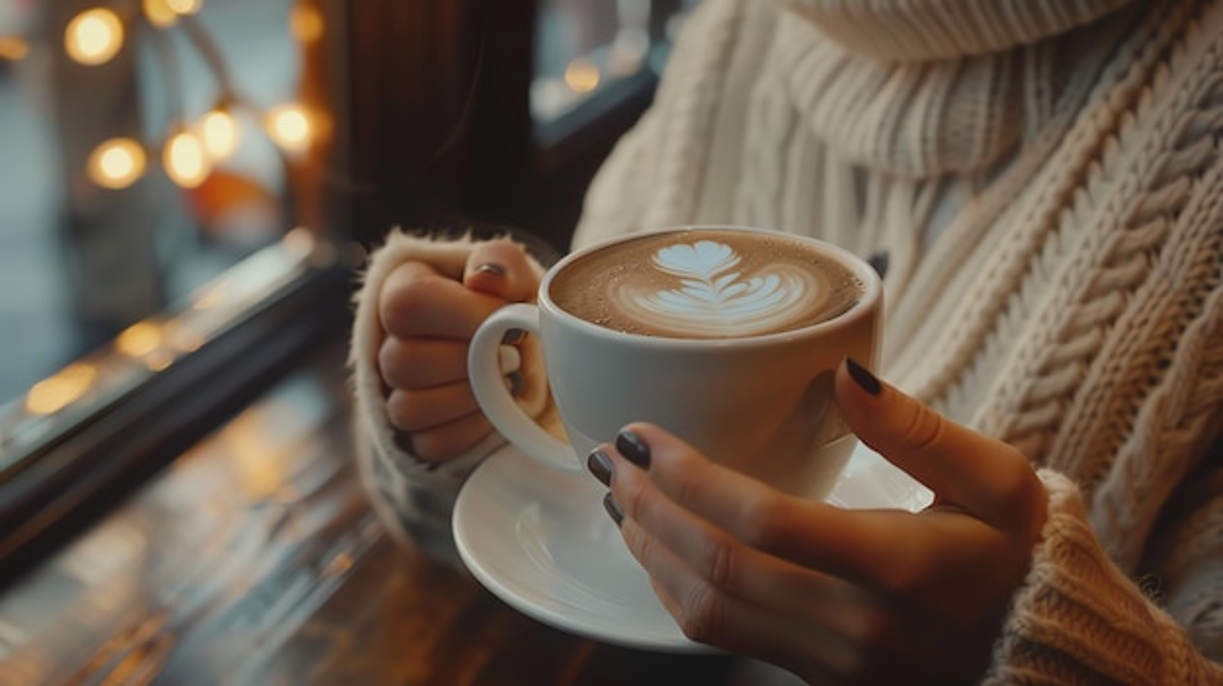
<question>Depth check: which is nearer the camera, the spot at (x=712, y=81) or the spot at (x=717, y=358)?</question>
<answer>The spot at (x=717, y=358)</answer>
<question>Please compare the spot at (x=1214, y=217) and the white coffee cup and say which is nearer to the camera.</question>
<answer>The white coffee cup</answer>
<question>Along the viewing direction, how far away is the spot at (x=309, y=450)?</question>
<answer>91.6 cm</answer>
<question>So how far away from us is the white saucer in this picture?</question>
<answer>65.8 cm</answer>
